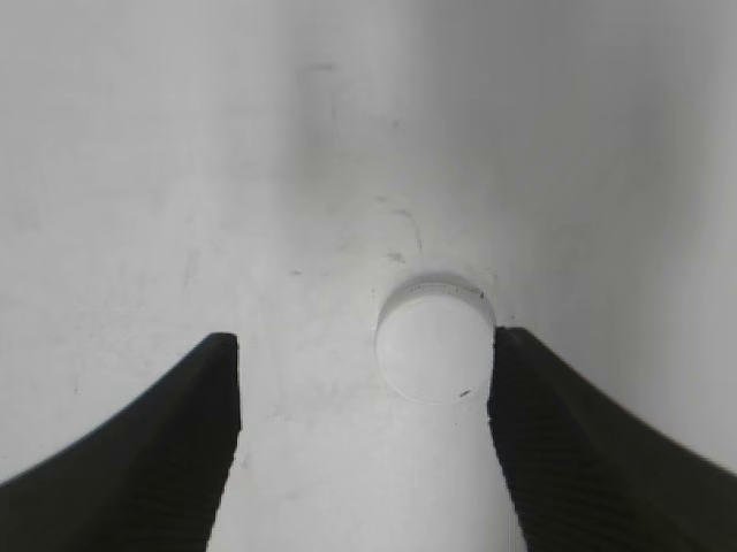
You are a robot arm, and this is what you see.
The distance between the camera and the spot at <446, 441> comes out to 20.1 centimeters.
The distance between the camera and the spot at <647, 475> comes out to 6.9 centimeters.
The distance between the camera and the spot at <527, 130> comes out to 16.9 centimeters.
